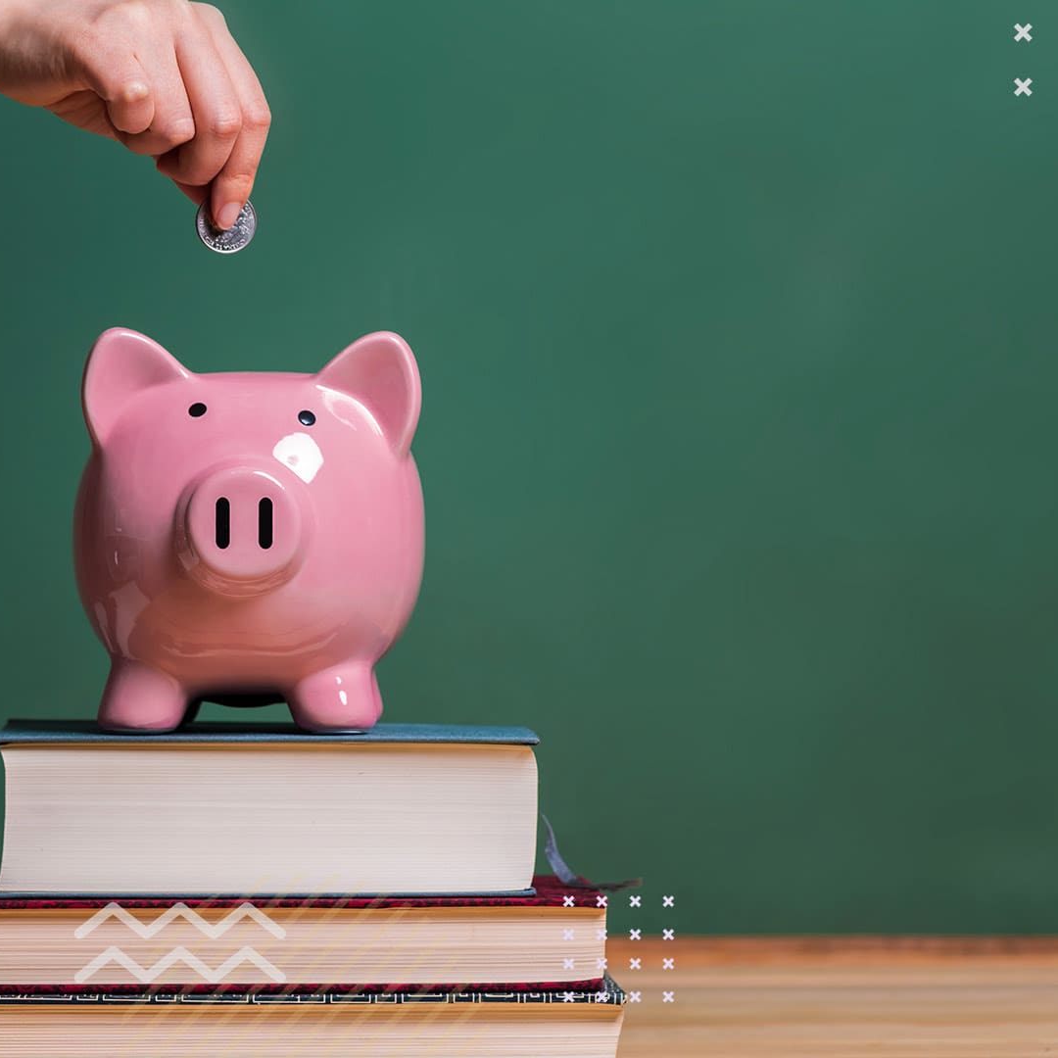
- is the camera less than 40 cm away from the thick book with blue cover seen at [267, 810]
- No.
